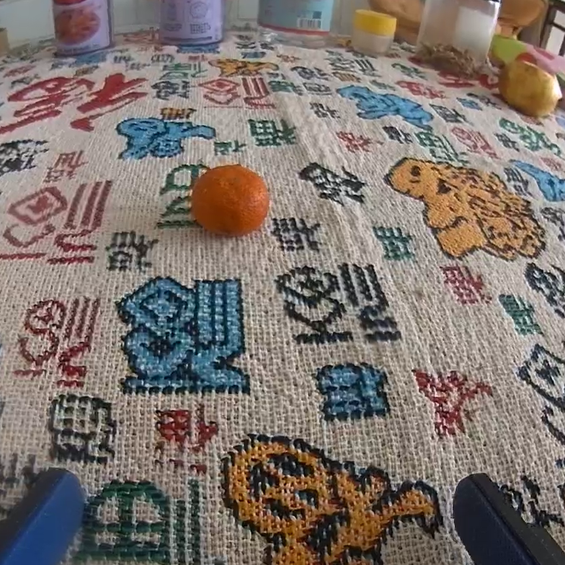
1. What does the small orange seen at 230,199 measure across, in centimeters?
3.1 centimeters
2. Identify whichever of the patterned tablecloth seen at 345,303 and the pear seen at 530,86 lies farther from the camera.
the pear
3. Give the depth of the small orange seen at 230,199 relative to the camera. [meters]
0.163 meters
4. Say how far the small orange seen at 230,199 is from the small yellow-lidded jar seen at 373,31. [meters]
0.364 meters
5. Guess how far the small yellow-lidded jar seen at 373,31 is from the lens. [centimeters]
37.0 centimeters
